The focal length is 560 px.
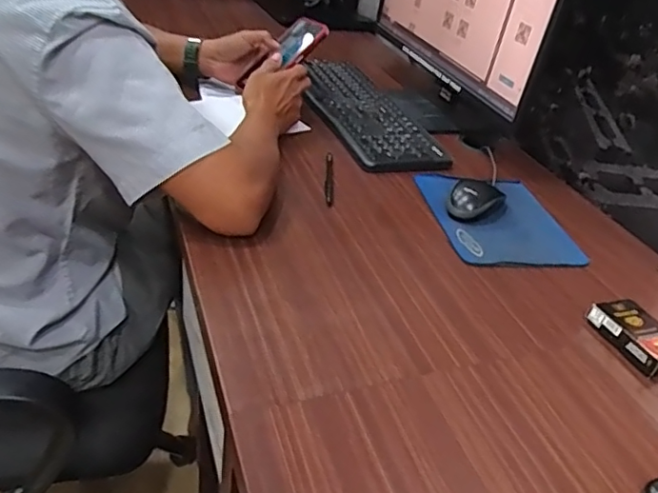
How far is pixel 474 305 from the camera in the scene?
0.59 m

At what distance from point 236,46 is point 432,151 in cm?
37.9

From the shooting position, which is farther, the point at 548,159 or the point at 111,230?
the point at 548,159

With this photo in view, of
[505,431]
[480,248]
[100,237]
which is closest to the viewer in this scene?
[505,431]

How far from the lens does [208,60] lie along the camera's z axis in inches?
37.79

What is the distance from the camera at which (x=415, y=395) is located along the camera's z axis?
0.48 metres

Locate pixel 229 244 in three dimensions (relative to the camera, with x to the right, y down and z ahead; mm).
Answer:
(-109, -3, 626)

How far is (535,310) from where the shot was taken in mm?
587

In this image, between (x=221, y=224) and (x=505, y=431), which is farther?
(x=221, y=224)

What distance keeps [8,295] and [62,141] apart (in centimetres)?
24.4

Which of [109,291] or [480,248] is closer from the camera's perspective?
[480,248]

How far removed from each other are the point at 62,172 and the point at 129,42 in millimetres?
188

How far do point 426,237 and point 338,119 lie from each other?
0.33 metres

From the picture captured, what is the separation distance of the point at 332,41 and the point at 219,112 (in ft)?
2.09

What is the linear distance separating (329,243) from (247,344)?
0.18 m

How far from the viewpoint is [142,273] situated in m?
0.91

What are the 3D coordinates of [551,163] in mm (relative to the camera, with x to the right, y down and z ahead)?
(386, -144, 948)

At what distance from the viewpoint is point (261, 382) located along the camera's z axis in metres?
0.47

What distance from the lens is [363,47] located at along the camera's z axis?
1.46 m

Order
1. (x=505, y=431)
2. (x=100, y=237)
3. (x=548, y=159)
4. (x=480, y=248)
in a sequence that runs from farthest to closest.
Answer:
(x=548, y=159) → (x=100, y=237) → (x=480, y=248) → (x=505, y=431)

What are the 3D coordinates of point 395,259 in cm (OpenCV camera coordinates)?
(7.7, 1.5, 63.7)

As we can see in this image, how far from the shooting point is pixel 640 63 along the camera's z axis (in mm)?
765

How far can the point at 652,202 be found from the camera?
0.77 meters
